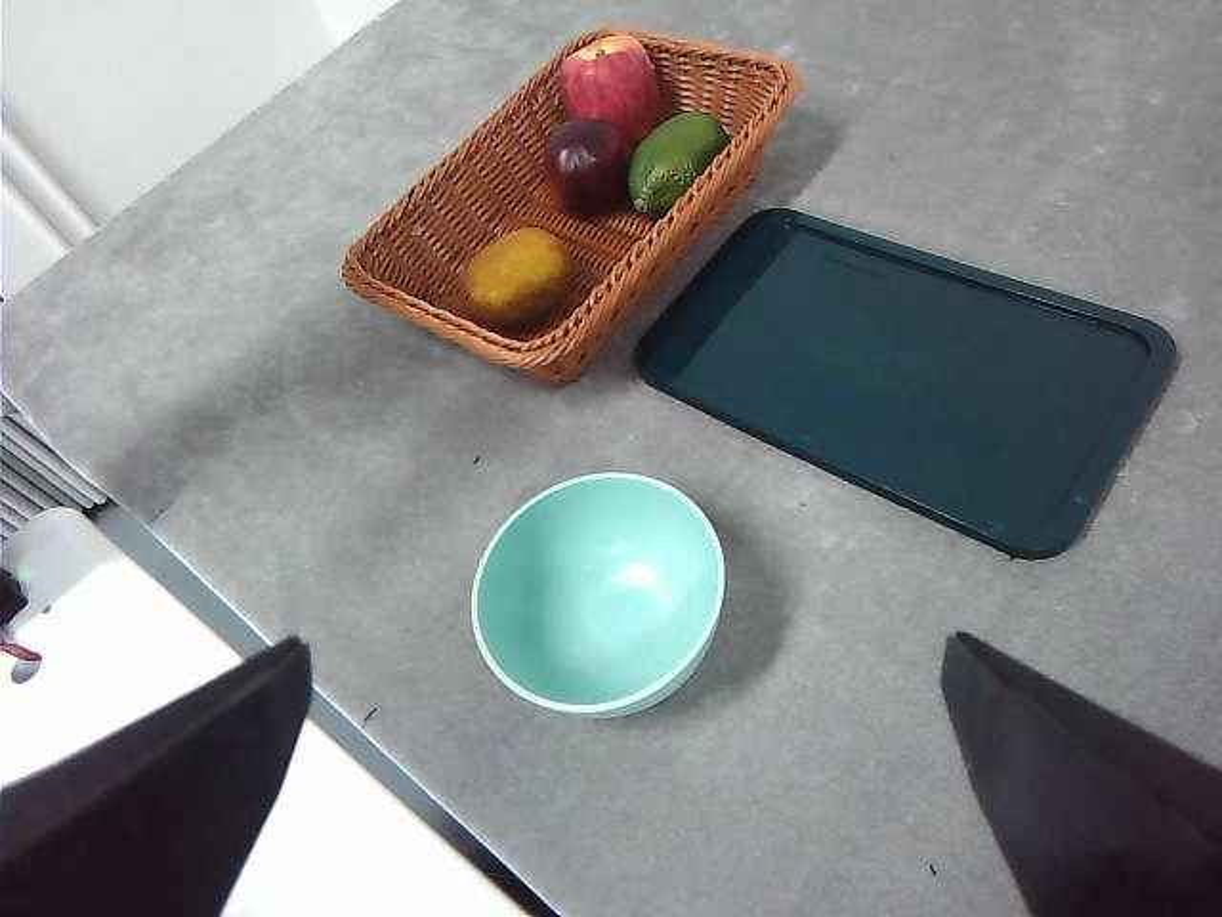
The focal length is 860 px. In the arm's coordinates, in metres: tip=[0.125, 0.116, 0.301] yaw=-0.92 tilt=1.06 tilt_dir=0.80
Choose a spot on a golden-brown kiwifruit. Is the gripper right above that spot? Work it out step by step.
Golden-brown kiwifruit: at (518, 277)
Where the gripper would land: below the image
Offset right in the image: about -0.125 m
Offset up in the image: about 0.361 m
Image right, in the arm's axes = (cos(yaw), sin(yaw)) = (cos(-0.92), sin(-0.92)) = (0.606, -0.796)
Image up, in the arm's axes = (-sin(yaw), cos(yaw)) = (0.796, 0.606)
Move = offset right * image right + offset up * image up = -0.125 * (0.606, -0.796) + 0.361 * (0.796, 0.606) = (0.212, 0.318) m
New position = tip + move = (0.125, 0.116) + (0.212, 0.318) = (0.337, 0.434) m
Length of the move = sqrt(0.212^2 + 0.318^2) = 0.382 m
Lined up (within 0.02 m)? 0.382 >= 0.02, so no
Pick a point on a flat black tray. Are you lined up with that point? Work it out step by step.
Flat black tray: at (907, 373)
Where the gripper would land: below the image
Offset right in the image: about 0.093 m
Offset up in the image: about 0.284 m
Image right, in the arm's axes = (cos(yaw), sin(yaw)) = (cos(-0.92), sin(-0.92)) = (0.606, -0.796)
Image up, in the arm's axes = (-sin(yaw), cos(yaw)) = (0.796, 0.606)
Move = offset right * image right + offset up * image up = 0.093 * (0.606, -0.796) + 0.284 * (0.796, 0.606) = (0.282, 0.098) m
New position = tip + move = (0.125, 0.116) + (0.282, 0.098) = (0.407, 0.214) m
Length of the move = sqrt(0.282^2 + 0.098^2) = 0.299 m
Lined up (within 0.02 m)? 0.299 >= 0.02, so no
